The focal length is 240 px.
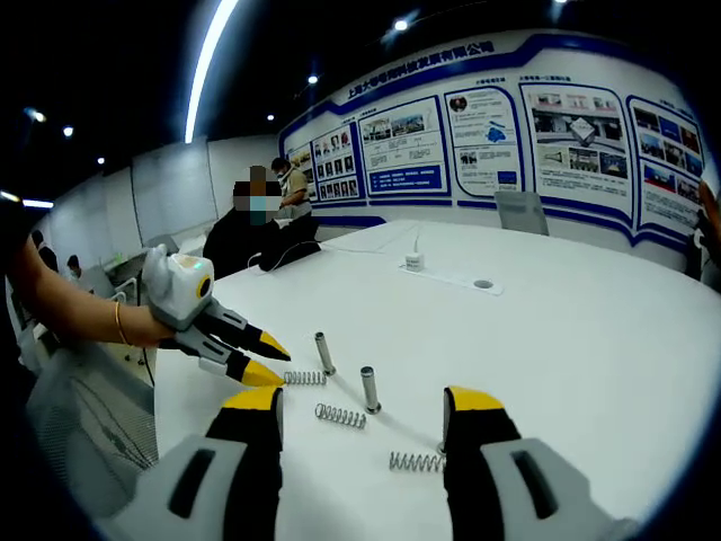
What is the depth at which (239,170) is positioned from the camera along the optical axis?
394.1cm

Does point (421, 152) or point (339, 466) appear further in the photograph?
point (421, 152)

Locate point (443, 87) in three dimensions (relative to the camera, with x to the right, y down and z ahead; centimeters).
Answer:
(76.9, -187.4, 166.1)

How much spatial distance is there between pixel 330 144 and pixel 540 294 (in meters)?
3.56

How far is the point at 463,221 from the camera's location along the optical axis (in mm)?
2208

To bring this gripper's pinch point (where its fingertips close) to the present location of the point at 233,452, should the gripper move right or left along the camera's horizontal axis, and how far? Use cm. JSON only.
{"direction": "left", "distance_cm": 4.5}

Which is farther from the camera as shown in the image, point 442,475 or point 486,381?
point 486,381

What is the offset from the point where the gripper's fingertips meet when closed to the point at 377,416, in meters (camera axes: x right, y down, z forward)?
(0.009, 0.077, 0.084)

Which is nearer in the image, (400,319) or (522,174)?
(400,319)

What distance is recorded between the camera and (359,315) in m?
0.40

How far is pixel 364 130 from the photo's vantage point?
2603 mm

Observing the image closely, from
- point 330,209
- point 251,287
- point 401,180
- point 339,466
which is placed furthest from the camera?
point 330,209

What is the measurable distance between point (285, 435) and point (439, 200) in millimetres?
2485

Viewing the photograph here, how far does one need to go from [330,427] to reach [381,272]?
1.375ft

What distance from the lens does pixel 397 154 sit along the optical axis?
8.007ft

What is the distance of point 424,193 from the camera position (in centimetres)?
241.0

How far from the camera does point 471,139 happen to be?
1.75 metres

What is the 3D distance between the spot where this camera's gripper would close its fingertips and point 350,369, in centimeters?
16.6

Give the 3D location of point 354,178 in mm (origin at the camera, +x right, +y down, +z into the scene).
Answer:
(-145, -1391, 3091)

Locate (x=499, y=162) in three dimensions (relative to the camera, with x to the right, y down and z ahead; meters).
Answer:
(1.187, -1.020, 1.659)

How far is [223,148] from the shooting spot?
3575mm

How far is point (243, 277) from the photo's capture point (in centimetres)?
68.0

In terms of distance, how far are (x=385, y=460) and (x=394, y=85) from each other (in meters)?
3.01

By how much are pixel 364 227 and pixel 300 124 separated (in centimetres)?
232.8

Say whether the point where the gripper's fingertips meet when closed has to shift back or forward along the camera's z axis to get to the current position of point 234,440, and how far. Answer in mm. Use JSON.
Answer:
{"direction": "back", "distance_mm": 67}

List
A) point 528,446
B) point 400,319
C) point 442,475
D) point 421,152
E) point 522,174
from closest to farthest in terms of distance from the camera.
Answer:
1. point 528,446
2. point 442,475
3. point 400,319
4. point 522,174
5. point 421,152

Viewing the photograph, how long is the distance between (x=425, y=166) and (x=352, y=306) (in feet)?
7.53
